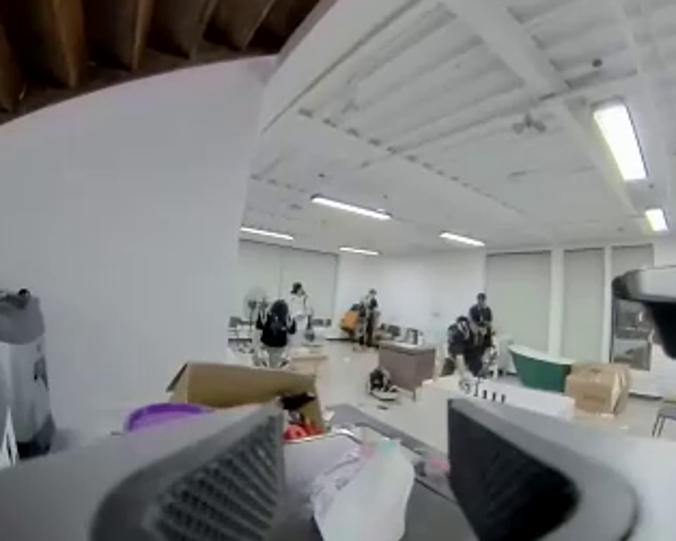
Q: What's the distance to point (171, 186) from the camera position?
A: ~138.2 cm.
Q: How far into the scene is the bag located at (364, 505), counting from the camera?
A: ~41.0 cm.
Q: Range to point (97, 251)?
A: ~121.6 cm.
Q: Depth order question: does point (306, 160) come after point (328, 294) going away from the camera?
A: No.
Q: Find the depth of point (526, 421).
A: ~8.5 cm.
